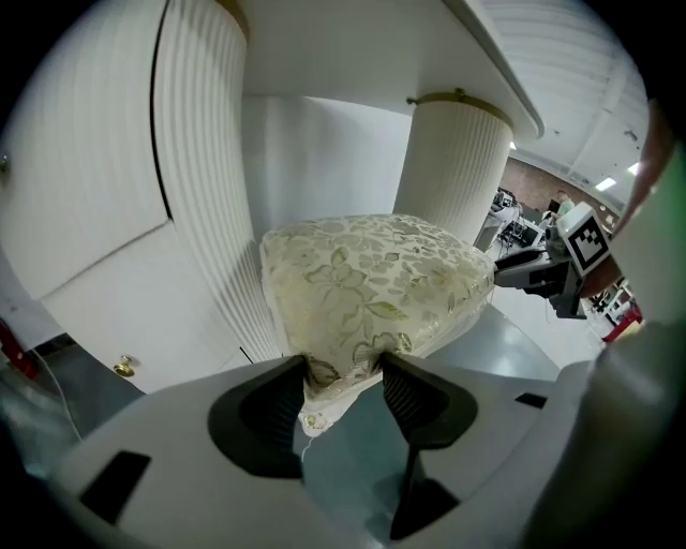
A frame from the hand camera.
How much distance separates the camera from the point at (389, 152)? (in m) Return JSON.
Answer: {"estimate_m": 0.511}
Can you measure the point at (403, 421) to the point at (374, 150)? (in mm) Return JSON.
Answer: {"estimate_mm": 688}
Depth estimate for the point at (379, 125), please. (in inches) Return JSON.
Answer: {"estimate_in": 17.2}
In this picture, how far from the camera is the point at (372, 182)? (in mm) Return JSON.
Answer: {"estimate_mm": 581}
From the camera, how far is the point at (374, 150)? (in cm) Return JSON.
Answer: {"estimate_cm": 49.6}
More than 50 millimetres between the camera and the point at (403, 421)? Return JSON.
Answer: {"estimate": true}
